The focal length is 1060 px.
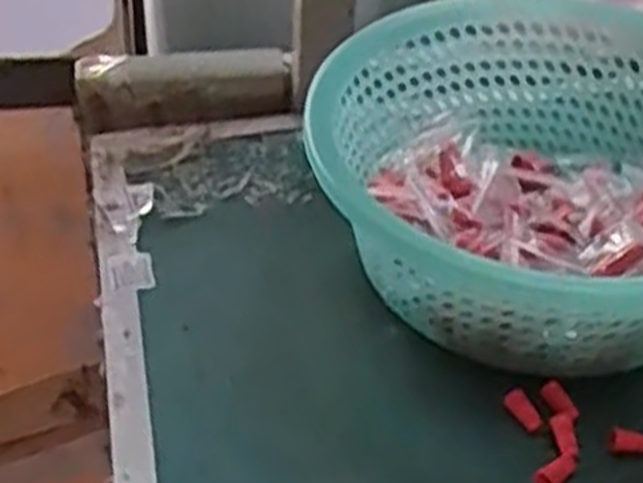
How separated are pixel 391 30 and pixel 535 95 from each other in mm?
124

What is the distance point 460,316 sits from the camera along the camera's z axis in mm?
545

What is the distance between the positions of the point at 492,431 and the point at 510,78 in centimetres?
26.5

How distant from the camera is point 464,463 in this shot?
1.770 ft

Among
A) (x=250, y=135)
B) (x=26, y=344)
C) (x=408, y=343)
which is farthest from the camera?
(x=26, y=344)

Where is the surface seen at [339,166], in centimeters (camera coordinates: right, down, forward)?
(1.0, -4.1, 57.2)

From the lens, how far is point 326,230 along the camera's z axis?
0.663 metres

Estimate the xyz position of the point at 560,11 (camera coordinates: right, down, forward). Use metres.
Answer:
(0.157, -0.151, 0.689)

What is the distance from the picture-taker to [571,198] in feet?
2.105

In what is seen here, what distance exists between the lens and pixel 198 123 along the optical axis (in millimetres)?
746

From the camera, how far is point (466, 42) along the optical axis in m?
0.690

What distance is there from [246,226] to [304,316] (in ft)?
0.313

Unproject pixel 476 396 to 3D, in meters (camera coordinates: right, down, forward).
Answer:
(0.083, 0.083, 0.570)

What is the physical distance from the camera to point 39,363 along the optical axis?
1.557m

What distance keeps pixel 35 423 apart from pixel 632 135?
2.634ft

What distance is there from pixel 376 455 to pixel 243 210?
210mm

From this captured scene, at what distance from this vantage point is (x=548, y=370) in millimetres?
555

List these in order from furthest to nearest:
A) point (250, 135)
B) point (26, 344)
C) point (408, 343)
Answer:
1. point (26, 344)
2. point (250, 135)
3. point (408, 343)

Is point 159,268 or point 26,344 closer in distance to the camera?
point 159,268

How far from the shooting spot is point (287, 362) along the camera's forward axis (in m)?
0.581

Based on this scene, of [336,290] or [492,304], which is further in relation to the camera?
[336,290]

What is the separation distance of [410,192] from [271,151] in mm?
147

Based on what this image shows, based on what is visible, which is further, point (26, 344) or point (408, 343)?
point (26, 344)
